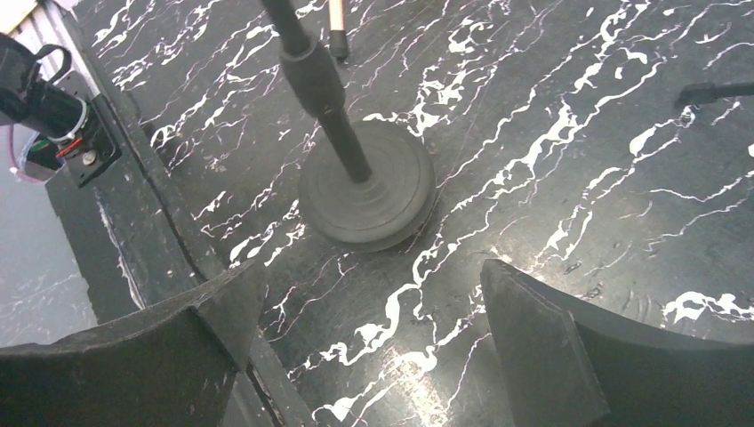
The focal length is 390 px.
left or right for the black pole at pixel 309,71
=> left
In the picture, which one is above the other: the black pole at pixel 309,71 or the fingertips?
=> the black pole at pixel 309,71
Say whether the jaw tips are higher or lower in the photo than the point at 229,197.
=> lower
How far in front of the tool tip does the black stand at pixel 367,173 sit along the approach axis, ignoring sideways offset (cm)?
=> 14.1 cm
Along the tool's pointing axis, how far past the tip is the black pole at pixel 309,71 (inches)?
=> 3.8 in
